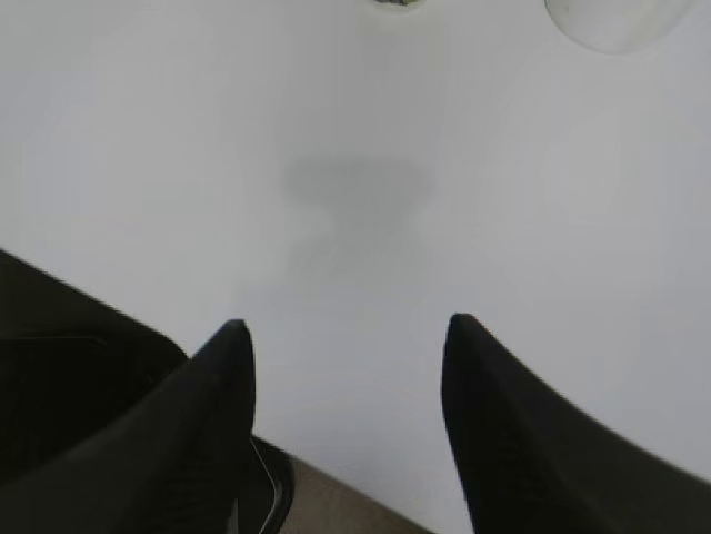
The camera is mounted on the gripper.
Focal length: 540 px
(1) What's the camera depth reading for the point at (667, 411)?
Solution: The photo places the point at (667, 411) at a depth of 30.1 centimeters.
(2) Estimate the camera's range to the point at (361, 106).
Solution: The photo places the point at (361, 106) at a depth of 33.7 centimeters.
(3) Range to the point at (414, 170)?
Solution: From where the picture was taken, the point at (414, 170) is about 33.1 centimeters away.
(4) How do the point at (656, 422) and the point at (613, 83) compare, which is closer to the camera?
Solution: Of the point at (656, 422) and the point at (613, 83), the camera is closer to the point at (656, 422).
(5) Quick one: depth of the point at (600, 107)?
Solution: The depth of the point at (600, 107) is 34.6 centimeters.
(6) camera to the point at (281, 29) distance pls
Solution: The photo places the point at (281, 29) at a depth of 34.4 centimeters.
